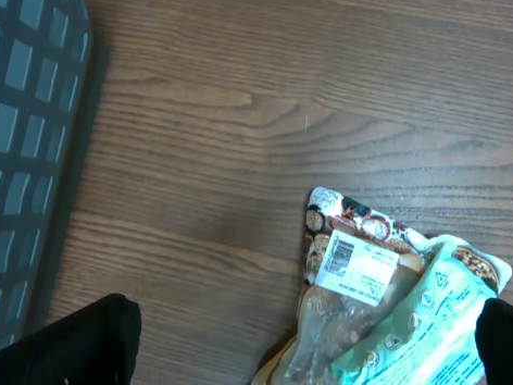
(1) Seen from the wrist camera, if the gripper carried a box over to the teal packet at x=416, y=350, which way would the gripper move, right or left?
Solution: right
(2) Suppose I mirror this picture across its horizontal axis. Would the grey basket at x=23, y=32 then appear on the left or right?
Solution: left
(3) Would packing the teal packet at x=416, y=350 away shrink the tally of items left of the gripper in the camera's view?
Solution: no
